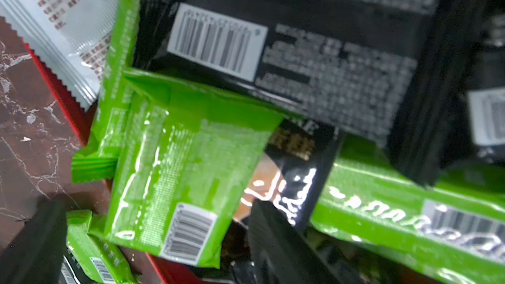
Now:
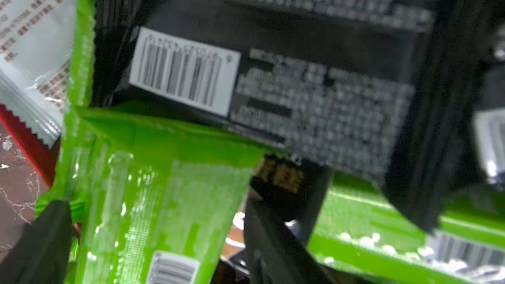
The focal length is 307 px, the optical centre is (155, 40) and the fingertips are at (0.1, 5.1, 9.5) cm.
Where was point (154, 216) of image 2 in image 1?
[181, 169]
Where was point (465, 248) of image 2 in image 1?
[456, 217]
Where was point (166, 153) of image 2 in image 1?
[197, 112]
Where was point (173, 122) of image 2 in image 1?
[204, 85]
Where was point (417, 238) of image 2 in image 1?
[413, 208]
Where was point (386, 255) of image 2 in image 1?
[384, 224]
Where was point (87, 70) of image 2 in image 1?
[129, 39]
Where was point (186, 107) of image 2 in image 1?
[217, 73]
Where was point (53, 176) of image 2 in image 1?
[88, 135]
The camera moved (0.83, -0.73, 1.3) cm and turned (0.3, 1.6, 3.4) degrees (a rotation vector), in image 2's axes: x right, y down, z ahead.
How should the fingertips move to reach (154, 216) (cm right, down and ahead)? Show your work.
Match in image 1: (181, 169)
Lens distortion: small
Without the rotation = (181, 169) rotated by (-0.3, -1.6, -3.4) degrees = (180, 169)
Disparity in y = 169 − 216 = -47 px
Pixels from centre = 169 − 40 = 129 px
Depth = (focal length × move down − pixels from centre × move ahead) ÷ disparity = (307 × (-0.73) − 129 × 1.3) ÷ (-47) = (-224.11 − 167.7) ÷ (-47) = -391.81 ÷ (-47) = 8.3 cm
Right of the camera ≈ 0.0 cm
Down from the camera ≈ 4.4 cm
From the fingertips = (right, down, depth) − fingertips = (0.0, 4.4, 8.3) − (0.1, 5.1, 9.5) = (-0.1, -0.7, -1.2) cm
Between the fingers? maybe
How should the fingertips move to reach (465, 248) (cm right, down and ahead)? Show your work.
Match in image 1: (456, 217)
Lens distortion: small
Without the rotation = (456, 217) rotated by (-0.3, -1.6, -3.4) degrees = (450, 197)
Disparity in y = 197 − 248 = -51 px
Pixels from centre = 197 − 40 = 157 px
Depth = (focal length × move down − pixels from centre × move ahead) ÷ disparity = (307 × (-0.73) − 157 × 1.3) ÷ (-51) = (-224.11 − 204.1) ÷ (-51) = -428.21 ÷ (-51) = 8.4 cm
Right of the camera ≈ 8.5 cm
Down from the camera ≈ 5.3 cm
From the fingertips = (right, down, depth) − fingertips = (8.5, 5.3, 8.4) − (0.1, 5.1, 9.5) = (8.4, 0.2, -1.1) cm
Between the fingers? no
